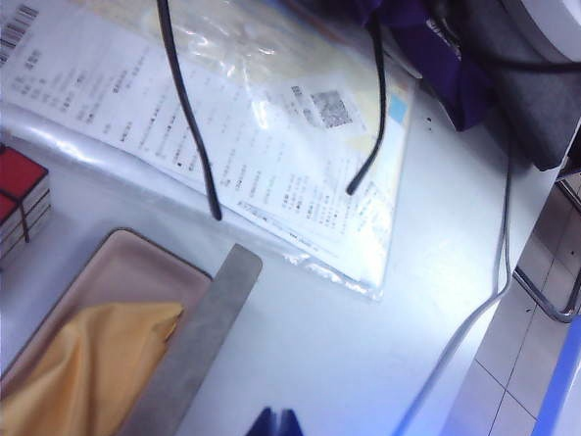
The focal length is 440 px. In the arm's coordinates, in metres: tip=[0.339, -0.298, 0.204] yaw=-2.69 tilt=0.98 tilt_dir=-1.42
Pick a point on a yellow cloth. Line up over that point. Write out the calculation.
Yellow cloth: pixel (89, 383)
Spot straight below the gripper: (192, 419)
Offset right in the image ≈ -0.041 m
Offset up in the image ≈ 0.017 m
Image right, in the arm's axes = (cos(yaw), sin(yaw)) = (cos(-2.69), sin(-2.69)) = (-0.900, -0.436)
Image up, in the arm's axes = (-sin(yaw), cos(yaw)) = (0.436, -0.900)
Move = offset right * image right + offset up * image up = -0.041 * (-0.900, -0.436) + 0.017 * (0.436, -0.900) = (0.044, 0.003) m
New position = tip + move = (0.339, -0.298) + (0.044, 0.003) = (0.383, -0.295) m
Length of the move = sqrt(0.044^2 + 0.003^2) = 0.044 m
Already lined up (within 0.02 m)? 0.044 >= 0.02, so no
